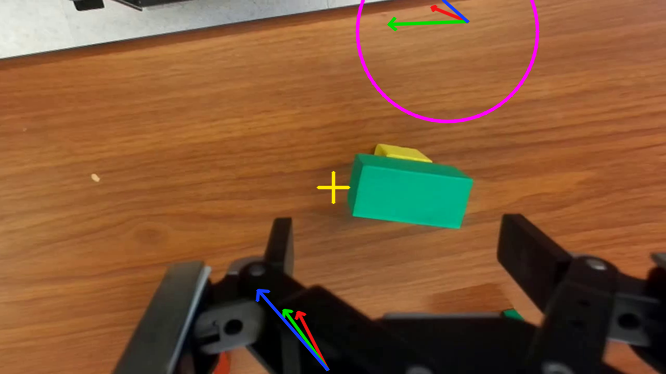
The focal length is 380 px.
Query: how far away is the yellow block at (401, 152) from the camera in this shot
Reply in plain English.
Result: Roughly 0.236 m from the viewpoint.
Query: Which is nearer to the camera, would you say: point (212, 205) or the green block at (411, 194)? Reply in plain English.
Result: The green block at (411, 194) is nearer.
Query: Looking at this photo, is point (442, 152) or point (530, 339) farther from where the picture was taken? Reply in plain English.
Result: The farther one is point (442, 152).
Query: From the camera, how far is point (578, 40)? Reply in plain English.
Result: 0.242 m from the camera.
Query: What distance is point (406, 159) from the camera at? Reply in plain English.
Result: 0.222 m, roughly.
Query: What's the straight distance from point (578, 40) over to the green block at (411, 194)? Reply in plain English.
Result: roughly 0.155 m
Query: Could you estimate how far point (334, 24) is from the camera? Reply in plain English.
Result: Point (334, 24) sits about 0.231 m away.
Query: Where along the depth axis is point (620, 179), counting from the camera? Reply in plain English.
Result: The depth is 0.270 m.
